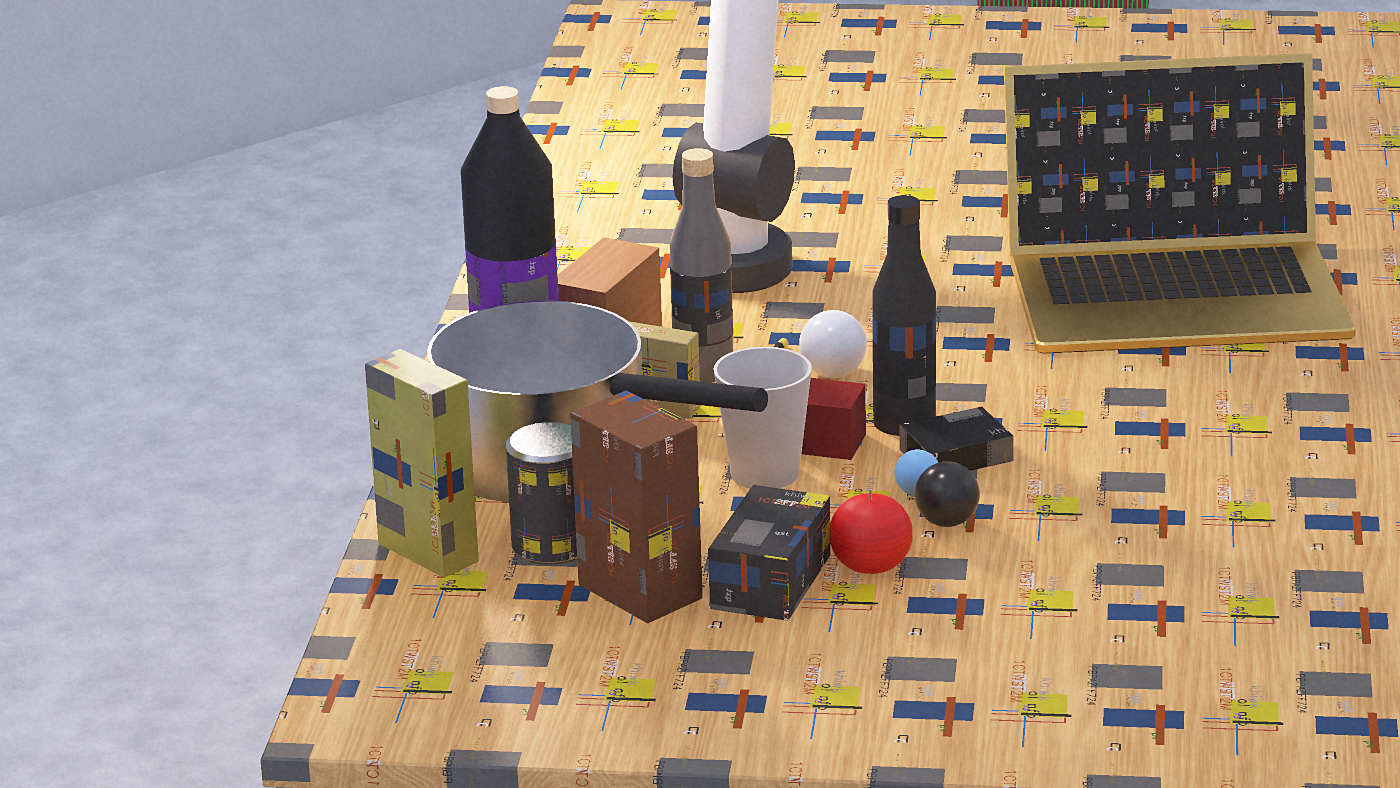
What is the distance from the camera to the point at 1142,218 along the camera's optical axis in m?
3.918

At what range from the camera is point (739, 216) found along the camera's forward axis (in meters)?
3.867

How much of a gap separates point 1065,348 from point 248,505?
6.265 feet

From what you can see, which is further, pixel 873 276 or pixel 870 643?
pixel 873 276

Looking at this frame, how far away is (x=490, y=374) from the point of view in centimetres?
362.6

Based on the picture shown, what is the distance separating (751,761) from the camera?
10.110ft

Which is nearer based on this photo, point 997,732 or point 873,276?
point 997,732

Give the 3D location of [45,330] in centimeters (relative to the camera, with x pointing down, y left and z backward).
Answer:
(-9.9, 102.2, -587.8)

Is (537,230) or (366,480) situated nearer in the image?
(537,230)

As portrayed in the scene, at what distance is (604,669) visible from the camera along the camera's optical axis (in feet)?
10.559

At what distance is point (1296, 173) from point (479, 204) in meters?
0.898

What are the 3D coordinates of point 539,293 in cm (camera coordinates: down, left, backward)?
(-9.7, 15.5, -362.3)

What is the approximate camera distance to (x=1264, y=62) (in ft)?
12.798

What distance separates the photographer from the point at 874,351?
11.714 feet

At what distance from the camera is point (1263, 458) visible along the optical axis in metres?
3.527

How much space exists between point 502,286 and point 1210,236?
2.590 feet

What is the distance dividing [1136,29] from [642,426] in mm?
1466
